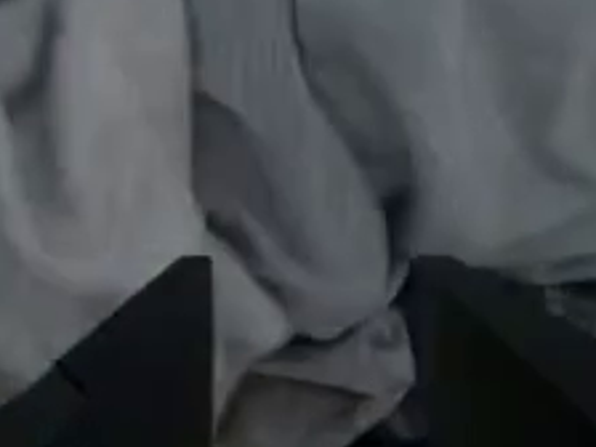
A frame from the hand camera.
The surface at (x=560, y=208) has a depth from the camera of 0.220 meters.
Behind the surface at (x=562, y=443), at a greater camera distance, sits the surface at (x=557, y=73), by 0.141 meters.
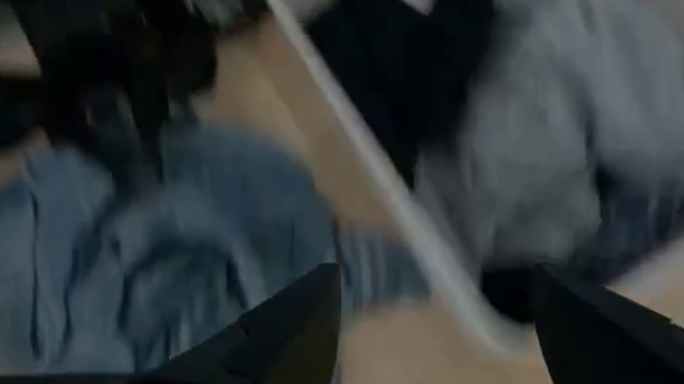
The surface at (x=175, y=65) has a depth from the camera of 0.397 meters.
